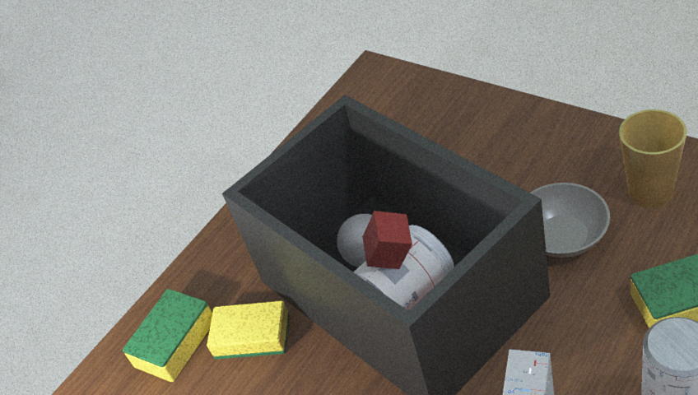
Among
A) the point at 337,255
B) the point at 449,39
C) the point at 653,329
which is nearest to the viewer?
the point at 653,329

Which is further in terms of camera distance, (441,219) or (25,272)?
(25,272)

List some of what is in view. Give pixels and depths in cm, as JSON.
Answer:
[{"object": "cup", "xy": [652, 168], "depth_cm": 106.2}]

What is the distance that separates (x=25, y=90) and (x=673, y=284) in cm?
228.0

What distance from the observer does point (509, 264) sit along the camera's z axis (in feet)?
3.156

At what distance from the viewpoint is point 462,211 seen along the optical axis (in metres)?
1.066

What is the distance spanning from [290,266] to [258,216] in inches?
2.74

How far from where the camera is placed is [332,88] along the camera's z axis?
1.409m

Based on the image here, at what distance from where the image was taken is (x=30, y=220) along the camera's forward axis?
2389mm

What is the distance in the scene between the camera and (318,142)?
1112mm

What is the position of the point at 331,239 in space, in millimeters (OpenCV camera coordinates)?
(-23, 54, 1197)

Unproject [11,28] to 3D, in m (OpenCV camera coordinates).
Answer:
(-1.121, -0.563, 3.057)

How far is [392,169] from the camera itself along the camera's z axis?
113.2cm

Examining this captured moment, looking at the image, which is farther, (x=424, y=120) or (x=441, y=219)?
(x=424, y=120)

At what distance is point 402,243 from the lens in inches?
39.36

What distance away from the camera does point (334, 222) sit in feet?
3.944

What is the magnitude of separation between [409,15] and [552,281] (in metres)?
1.677

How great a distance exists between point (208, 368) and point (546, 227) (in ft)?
1.461
